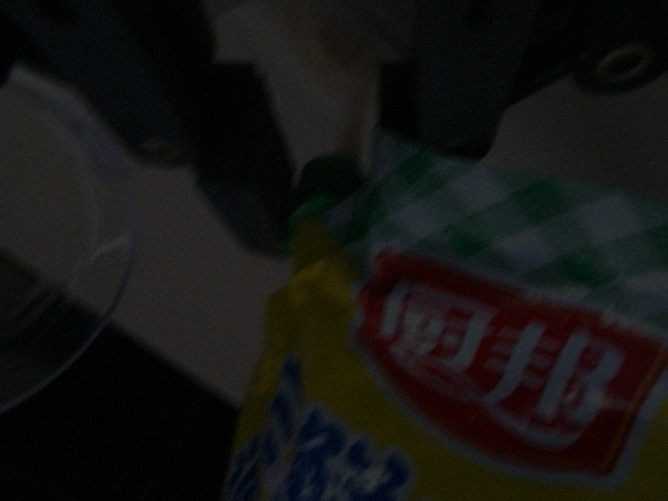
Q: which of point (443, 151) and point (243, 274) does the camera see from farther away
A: Point (243, 274)
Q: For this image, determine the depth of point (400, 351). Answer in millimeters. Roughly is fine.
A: 74 mm
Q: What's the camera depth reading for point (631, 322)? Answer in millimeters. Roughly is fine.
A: 59 mm
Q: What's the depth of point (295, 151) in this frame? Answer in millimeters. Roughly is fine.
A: 243 mm
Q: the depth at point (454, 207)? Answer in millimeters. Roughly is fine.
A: 69 mm
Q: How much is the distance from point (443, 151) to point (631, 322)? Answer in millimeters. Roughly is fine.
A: 37 mm
